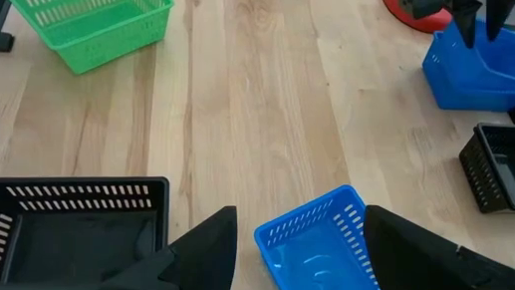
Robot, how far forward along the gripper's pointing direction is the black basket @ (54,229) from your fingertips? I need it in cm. 16.4
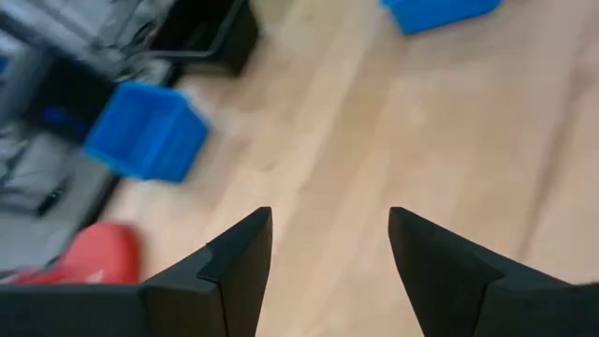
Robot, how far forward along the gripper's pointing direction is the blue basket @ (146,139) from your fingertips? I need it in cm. 35.5
